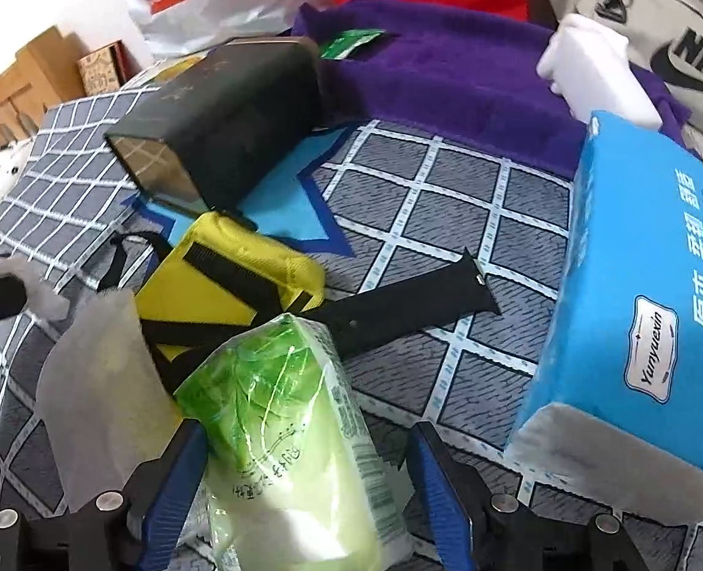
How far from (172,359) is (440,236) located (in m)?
0.130

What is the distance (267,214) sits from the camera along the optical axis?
195 millimetres

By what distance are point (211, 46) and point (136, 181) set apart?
30.7 centimetres

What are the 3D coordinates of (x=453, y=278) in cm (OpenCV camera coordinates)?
(4.4, -0.4, 15.8)

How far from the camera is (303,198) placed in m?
0.198

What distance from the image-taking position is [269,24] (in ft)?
1.199

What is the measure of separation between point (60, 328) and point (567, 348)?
0.233 meters

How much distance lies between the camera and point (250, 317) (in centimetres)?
14.4

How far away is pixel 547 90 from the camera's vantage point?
0.246 meters

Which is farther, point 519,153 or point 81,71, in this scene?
point 81,71

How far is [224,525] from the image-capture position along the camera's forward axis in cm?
8.8

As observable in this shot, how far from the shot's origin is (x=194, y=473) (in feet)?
0.287

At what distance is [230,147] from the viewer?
181 mm

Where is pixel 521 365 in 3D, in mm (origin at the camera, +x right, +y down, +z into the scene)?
(68, 29, 135)

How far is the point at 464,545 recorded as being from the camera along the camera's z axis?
62 mm

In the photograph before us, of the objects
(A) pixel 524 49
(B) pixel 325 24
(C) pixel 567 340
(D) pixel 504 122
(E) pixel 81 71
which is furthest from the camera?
(E) pixel 81 71

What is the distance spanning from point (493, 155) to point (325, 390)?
177mm

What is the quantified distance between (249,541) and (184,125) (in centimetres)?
17.3

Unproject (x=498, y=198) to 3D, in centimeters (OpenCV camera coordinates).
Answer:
(7.8, -4.7, 18.6)

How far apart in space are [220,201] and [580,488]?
209mm

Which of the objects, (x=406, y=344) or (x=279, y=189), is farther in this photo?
(x=279, y=189)

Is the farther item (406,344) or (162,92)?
(162,92)

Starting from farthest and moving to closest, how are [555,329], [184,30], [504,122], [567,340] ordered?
[184,30] > [504,122] > [555,329] > [567,340]
